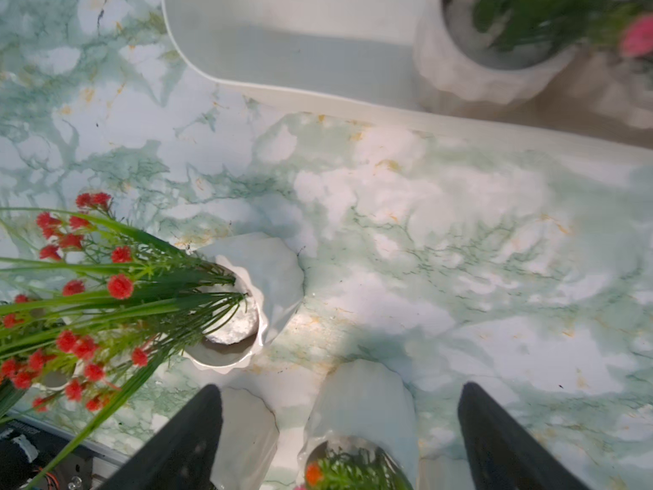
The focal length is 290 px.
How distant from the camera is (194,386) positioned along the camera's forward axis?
1.006 ft

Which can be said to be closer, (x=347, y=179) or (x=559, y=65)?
(x=559, y=65)

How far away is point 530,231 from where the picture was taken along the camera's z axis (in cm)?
22.8

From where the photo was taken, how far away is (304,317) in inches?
10.77

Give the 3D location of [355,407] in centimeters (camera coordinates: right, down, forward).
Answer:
(2.2, 11.6, 22.1)

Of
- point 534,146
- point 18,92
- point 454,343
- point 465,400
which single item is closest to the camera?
point 465,400

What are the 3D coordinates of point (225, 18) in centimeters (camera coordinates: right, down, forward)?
(-8.5, -17.9, 23.8)

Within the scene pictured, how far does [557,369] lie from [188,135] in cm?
37.9

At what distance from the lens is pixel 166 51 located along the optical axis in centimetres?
25.9

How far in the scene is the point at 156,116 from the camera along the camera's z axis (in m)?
0.270

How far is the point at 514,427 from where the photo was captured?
72 millimetres

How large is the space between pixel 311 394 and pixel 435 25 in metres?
0.290

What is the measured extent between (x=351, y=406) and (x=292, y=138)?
0.212 meters

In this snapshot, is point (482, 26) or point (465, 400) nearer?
point (465, 400)

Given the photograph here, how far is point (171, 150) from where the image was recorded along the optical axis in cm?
27.3

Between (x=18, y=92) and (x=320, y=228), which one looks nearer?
(x=320, y=228)

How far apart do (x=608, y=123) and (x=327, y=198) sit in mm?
187

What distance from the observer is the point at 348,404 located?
0.224 meters

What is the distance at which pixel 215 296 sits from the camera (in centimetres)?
19.8

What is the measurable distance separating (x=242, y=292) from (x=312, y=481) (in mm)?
126

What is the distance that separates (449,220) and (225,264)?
7.11 inches

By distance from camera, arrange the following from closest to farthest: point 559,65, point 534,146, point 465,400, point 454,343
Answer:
1. point 465,400
2. point 559,65
3. point 534,146
4. point 454,343

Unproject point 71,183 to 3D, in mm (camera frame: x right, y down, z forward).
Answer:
(-264, -60, 297)
